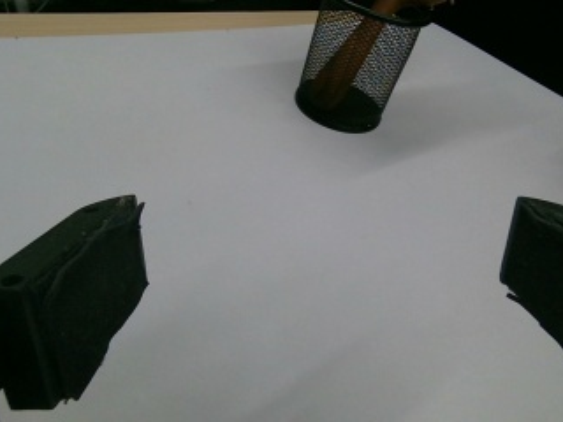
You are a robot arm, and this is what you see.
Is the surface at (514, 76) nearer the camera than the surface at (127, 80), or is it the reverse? the surface at (127, 80)
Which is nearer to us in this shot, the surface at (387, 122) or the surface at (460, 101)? the surface at (387, 122)
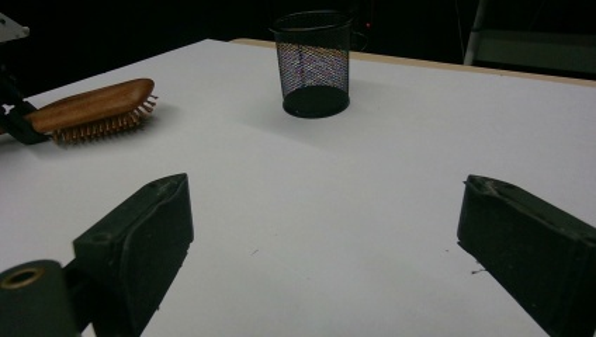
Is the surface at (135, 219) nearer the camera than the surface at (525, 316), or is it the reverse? the surface at (135, 219)
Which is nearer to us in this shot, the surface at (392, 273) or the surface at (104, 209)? the surface at (392, 273)
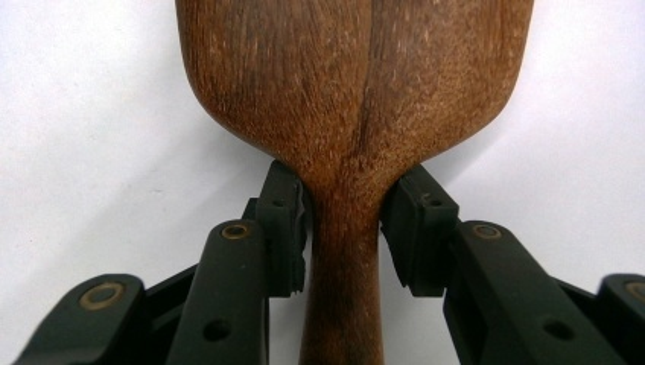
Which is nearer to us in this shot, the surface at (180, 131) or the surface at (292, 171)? the surface at (292, 171)
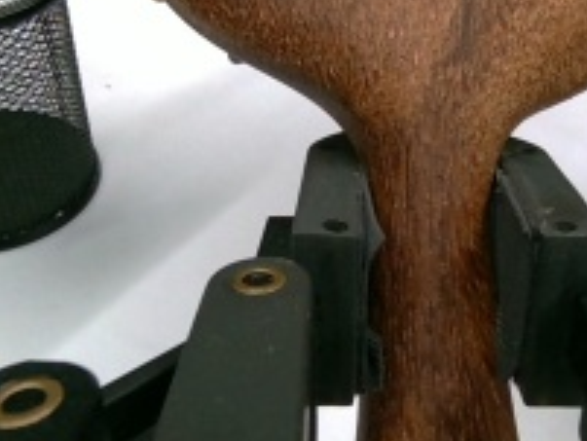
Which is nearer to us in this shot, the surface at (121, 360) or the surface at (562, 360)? the surface at (562, 360)
